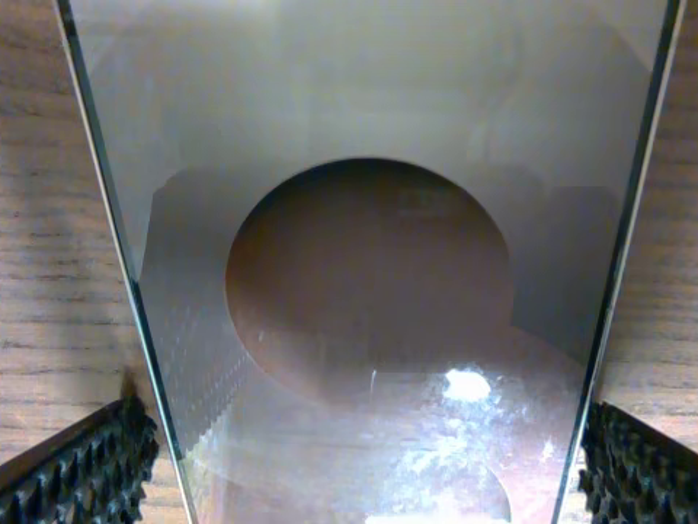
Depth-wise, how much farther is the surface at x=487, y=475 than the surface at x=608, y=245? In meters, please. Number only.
0.024
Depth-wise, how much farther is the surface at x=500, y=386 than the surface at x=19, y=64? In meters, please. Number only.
0.021
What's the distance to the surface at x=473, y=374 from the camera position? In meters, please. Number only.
0.091
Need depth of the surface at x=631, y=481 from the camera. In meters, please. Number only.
0.076
